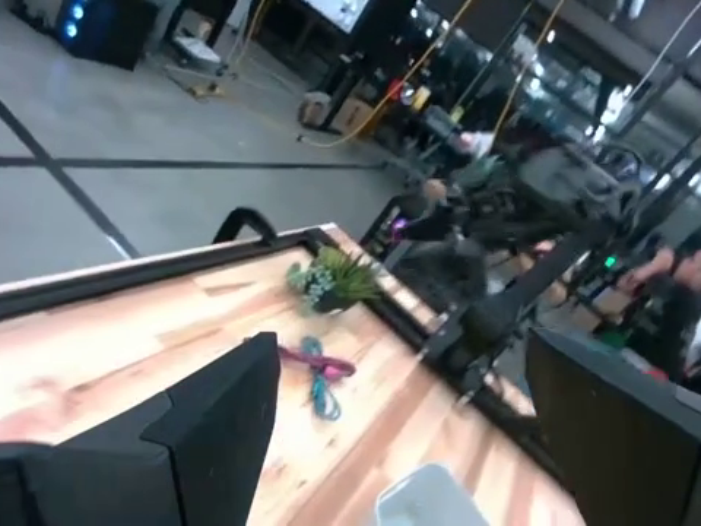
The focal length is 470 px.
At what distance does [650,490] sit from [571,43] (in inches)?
199.55

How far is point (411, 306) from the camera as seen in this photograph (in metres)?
0.993

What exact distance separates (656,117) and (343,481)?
4795mm

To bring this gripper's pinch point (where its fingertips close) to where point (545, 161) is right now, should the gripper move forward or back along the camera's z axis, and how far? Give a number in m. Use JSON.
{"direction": "forward", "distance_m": 0.386}

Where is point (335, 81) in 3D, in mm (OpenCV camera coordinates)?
(-155, -1850, 4826)

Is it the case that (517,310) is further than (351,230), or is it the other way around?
(351,230)

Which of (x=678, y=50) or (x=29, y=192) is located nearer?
(x=29, y=192)

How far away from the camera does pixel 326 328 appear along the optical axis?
0.759m

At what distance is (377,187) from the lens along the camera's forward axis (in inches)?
177.07

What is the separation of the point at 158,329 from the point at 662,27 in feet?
16.312

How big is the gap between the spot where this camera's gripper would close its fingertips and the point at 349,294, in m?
0.635

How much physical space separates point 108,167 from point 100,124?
0.401 meters

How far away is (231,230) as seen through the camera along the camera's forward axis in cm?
82.9

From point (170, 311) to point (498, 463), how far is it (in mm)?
547

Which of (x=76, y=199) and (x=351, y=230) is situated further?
(x=351, y=230)

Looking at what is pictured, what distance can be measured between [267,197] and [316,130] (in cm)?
198.8

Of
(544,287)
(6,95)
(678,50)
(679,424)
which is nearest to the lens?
(679,424)

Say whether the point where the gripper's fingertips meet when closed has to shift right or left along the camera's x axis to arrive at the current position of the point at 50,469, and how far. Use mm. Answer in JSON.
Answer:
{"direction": "left", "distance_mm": 36}

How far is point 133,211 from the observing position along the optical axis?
7.021 ft

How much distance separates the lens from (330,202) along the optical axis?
355.9cm

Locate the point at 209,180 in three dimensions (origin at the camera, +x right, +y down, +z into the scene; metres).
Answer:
(-0.817, -0.479, 2.761)

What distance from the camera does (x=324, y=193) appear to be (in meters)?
3.630

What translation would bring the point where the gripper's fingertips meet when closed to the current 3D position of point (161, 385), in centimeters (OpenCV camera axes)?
(-21.1, 10.9, 39.0)

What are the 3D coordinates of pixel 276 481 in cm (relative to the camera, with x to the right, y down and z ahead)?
(-7.7, 22.7, 48.9)

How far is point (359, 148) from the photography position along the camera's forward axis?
5181 millimetres

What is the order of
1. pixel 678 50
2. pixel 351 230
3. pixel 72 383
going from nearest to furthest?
pixel 72 383, pixel 351 230, pixel 678 50

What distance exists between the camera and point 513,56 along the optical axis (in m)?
4.432
